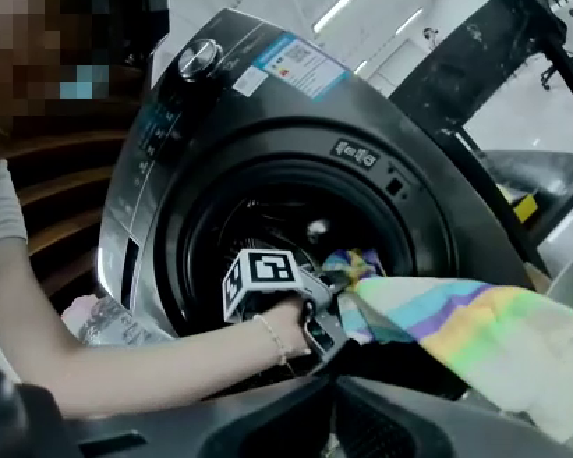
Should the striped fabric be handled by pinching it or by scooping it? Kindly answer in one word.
Pinching
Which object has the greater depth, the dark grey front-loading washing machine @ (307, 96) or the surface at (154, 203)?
the surface at (154, 203)
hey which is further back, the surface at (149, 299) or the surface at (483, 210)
the surface at (149, 299)
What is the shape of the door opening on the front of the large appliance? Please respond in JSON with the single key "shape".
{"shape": "circular"}
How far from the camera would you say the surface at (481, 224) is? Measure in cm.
23.1 cm
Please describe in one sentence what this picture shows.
A person's arm, with a gripper device bearing black-and-white markers at the hand, reaches toward the opening of a dark front-loading washing machine beside a multicoloured striped cloth.
